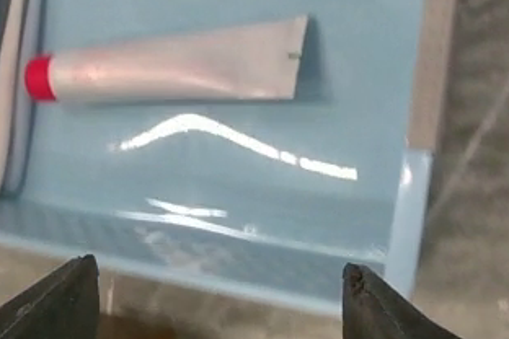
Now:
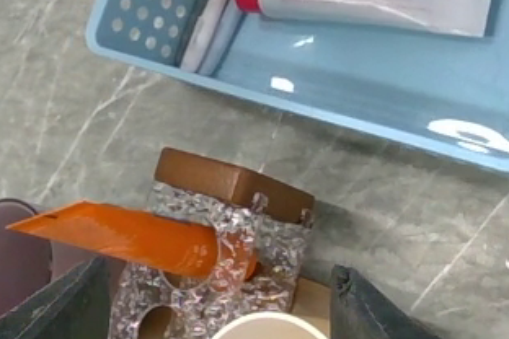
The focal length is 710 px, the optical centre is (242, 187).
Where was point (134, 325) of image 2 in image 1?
out of view
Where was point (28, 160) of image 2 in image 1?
out of view
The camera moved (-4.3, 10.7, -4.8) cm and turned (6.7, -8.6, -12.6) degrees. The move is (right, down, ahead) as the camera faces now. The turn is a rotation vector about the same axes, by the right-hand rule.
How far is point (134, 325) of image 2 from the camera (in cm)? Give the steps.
Same point in image 1: out of view, so can't triangulate
Estimated depth ~ 38.1 cm
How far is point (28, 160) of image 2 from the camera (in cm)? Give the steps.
Same point in image 1: out of view, so can't triangulate
Estimated depth ~ 58.4 cm
